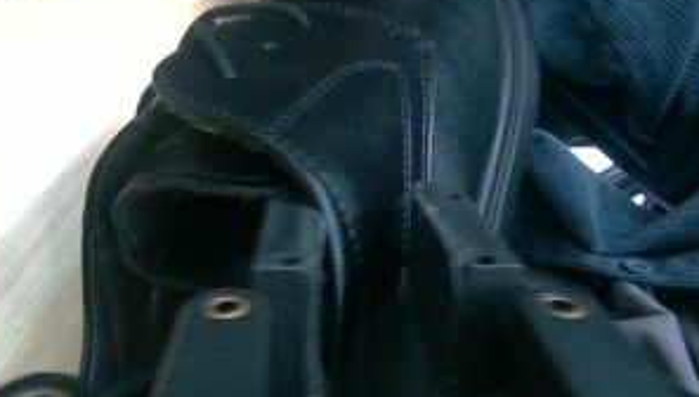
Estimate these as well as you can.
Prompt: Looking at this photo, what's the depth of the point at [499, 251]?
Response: Close to 0.08 meters.

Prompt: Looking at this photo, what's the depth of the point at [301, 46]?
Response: Close to 0.14 meters.

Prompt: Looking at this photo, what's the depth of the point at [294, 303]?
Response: Close to 0.08 meters.

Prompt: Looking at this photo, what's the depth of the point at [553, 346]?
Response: Close to 0.06 meters.

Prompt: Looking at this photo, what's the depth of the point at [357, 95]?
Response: Close to 0.12 meters.

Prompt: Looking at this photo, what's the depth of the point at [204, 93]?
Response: Close to 0.11 meters.

